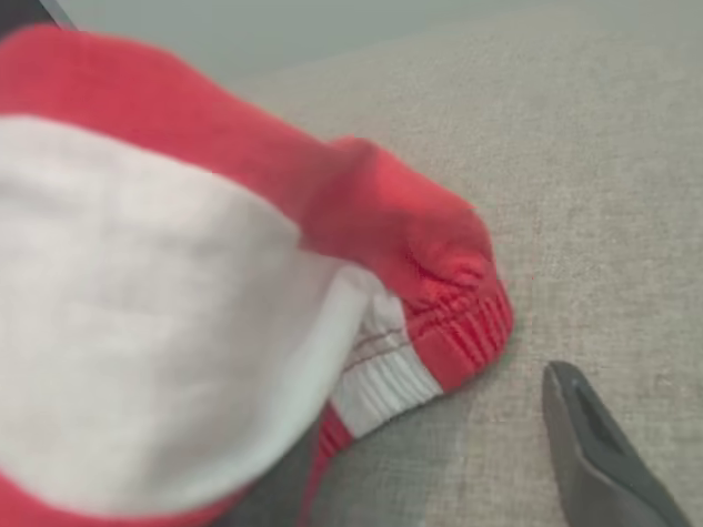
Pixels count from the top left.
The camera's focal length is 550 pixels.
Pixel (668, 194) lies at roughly 14.0 cm from the camera.
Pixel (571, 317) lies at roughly 12.4 cm from the camera.
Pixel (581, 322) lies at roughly 12.2 cm from the camera.
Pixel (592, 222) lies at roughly 14.3 cm from the camera.
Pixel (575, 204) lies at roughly 15.1 cm from the camera.
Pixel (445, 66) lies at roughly 26.4 cm from the camera.
